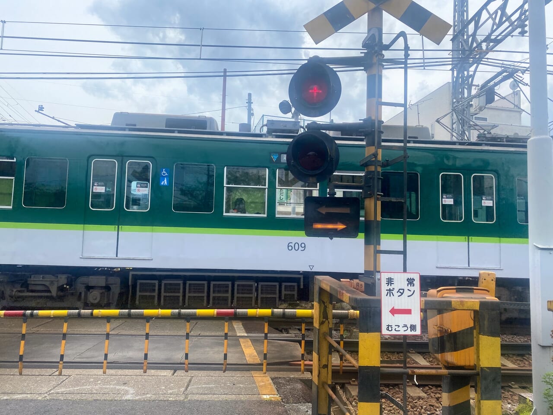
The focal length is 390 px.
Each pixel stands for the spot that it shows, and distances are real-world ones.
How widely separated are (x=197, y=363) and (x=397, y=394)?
8.96 ft

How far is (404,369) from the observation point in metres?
2.68

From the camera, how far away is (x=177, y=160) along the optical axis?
26.8 feet

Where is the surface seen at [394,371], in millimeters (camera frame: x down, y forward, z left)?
(1111, 2666, -803)

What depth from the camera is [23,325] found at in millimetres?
4949

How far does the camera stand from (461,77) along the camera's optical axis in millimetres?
14766

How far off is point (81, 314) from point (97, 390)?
3.48 feet

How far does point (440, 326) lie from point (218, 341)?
14.0 ft

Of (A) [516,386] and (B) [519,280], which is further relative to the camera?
(B) [519,280]

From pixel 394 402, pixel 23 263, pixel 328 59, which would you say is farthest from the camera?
pixel 23 263

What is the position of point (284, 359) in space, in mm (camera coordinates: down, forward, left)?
(2286, 5922, -127)

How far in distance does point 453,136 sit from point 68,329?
46.3 ft

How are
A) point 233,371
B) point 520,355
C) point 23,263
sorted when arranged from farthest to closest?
point 23,263, point 520,355, point 233,371

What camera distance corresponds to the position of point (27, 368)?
5.20 meters

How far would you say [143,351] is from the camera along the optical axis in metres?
6.03

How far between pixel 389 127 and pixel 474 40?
23.6 feet

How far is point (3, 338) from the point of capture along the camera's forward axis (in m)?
6.61

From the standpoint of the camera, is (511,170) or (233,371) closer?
(233,371)

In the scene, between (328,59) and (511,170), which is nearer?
(328,59)

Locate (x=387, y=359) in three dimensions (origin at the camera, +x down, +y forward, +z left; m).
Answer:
(2.42, 6.23, -1.76)

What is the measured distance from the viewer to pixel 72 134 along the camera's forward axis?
813 cm

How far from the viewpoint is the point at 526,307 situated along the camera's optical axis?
26.5 ft

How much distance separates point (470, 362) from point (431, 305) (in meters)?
0.75
